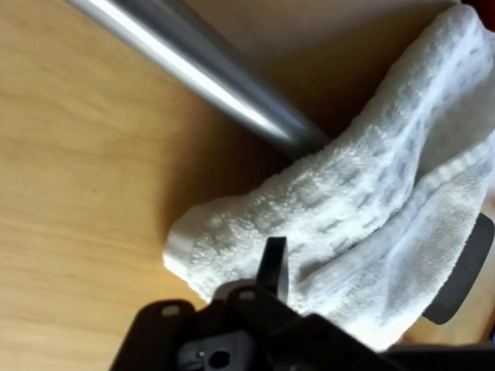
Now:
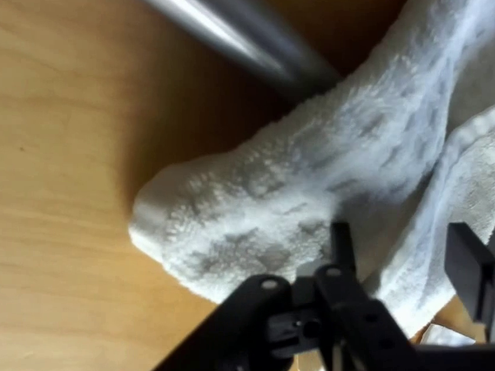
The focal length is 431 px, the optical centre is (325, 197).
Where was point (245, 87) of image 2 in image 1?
[254, 143]
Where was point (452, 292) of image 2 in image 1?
[416, 314]
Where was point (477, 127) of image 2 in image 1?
[442, 174]
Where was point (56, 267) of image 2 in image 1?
[105, 279]
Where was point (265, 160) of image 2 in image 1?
[269, 202]
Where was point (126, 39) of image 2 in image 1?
[172, 111]
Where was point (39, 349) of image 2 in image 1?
[86, 344]
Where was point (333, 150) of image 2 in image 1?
[321, 195]
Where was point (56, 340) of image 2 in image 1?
[98, 338]
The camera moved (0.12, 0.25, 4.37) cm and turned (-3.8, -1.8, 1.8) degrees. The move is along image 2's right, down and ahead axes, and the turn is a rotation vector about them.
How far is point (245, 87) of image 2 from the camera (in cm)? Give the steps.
Same point in image 1: (254, 143)
Lens distortion: small
Corrected for the turn = (254, 143) rotated by (3.8, 1.8, -1.8) degrees = (265, 116)
Shift in y = 116 − 87 = 29 px
Pixels from centre = 116 − 197 = -81 px
Depth = (focal length × move down − pixels from centre × move ahead) ÷ shift = (431 × 0.25 − (-81) × 4.37) ÷ 29 = (107.75 − (-353.97)) ÷ 29 = 461.72 ÷ 29 = 15.9 cm
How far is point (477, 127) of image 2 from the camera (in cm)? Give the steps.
Same point in image 1: (442, 174)
Lens distortion: small
Corrected for the turn = (442, 174) rotated by (3.8, 1.8, -1.8) degrees = (456, 141)
Shift in x = 456 − 477 = -21 px
Pixels from centre = 456 − 325 = 131 px
Depth = (focal length × move right − pixels from centre × move ahead) ÷ shift = (431 × 0.12 − 131 × 4.37) ÷ (-21) = (51.72 − 572.47) ÷ (-21) = -520.75 ÷ (-21) = 24.8 cm
